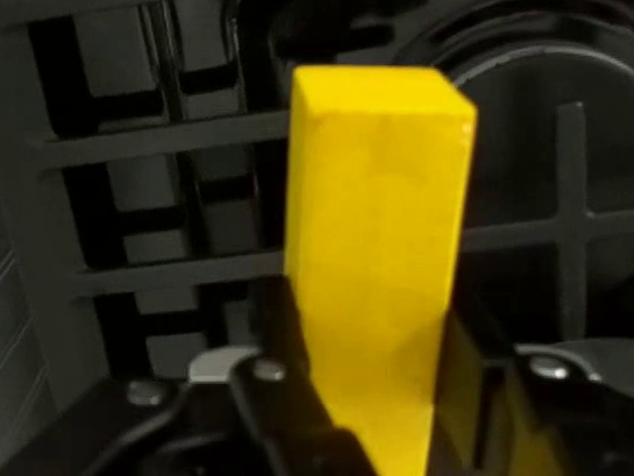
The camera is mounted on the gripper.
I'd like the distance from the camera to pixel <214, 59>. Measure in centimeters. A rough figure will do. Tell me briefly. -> Pixel <214, 59> appears at a camera distance of 32 cm.
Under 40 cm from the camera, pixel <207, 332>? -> Yes
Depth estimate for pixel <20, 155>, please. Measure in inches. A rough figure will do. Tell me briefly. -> The distance from the camera to pixel <20, 155> is 11 in.
